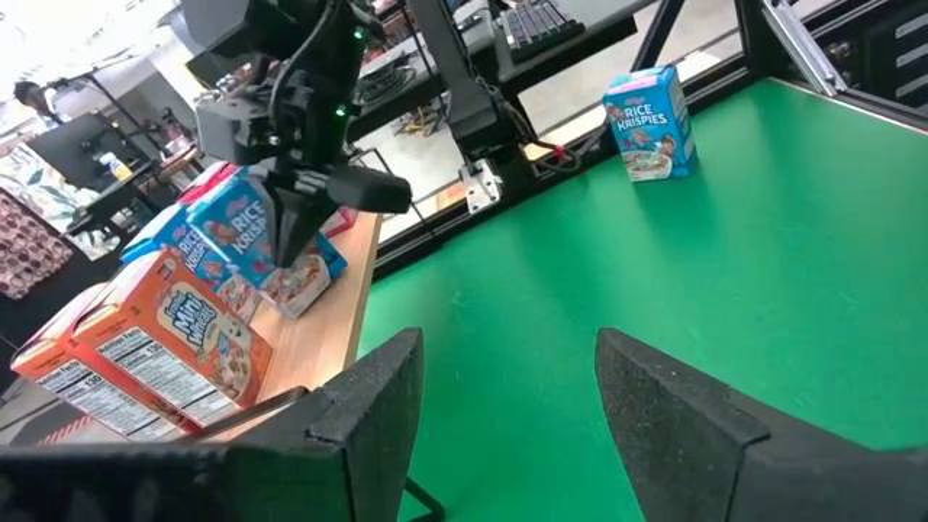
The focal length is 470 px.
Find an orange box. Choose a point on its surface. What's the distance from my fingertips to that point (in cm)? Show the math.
Where the fingertips would meet: pixel (511, 347), depth ~ 11.0 cm
Orange box: pixel (160, 326), depth ~ 31.3 cm
Ahead = object depth - fingertip depth = 31.3 - 11.0 = 20.3 cm
Right of the fingertips ~ -21.7 cm
Down from the fingertips ~ 2.2 cm
Total distance = sqrt(ahead**2 + right**2 + down**2) = sqrt(20.3**2 + (-21.7)**2 + 2.2**2) = 29.8 cm
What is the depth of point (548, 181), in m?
0.68
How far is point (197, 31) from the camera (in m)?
0.28
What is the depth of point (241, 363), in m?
0.37
